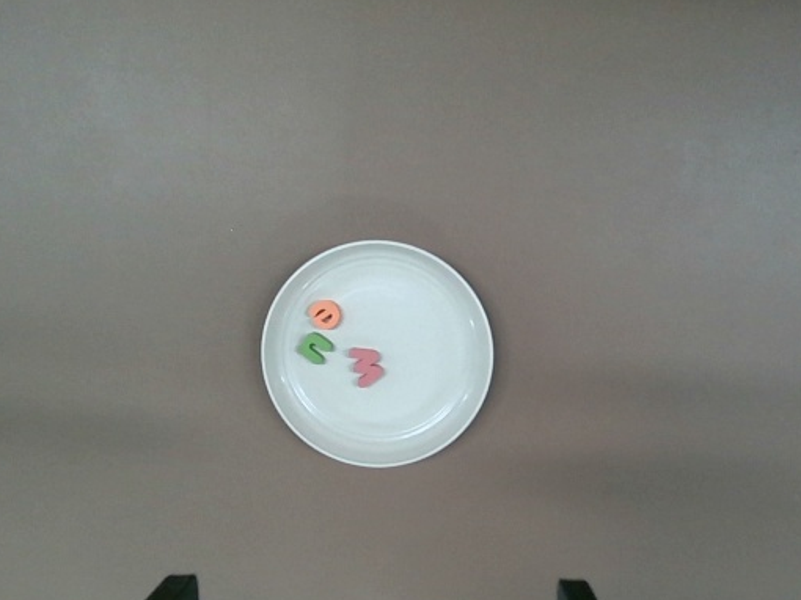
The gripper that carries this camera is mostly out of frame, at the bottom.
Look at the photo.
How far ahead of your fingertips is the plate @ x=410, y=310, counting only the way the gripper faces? 14.8 inches or so.
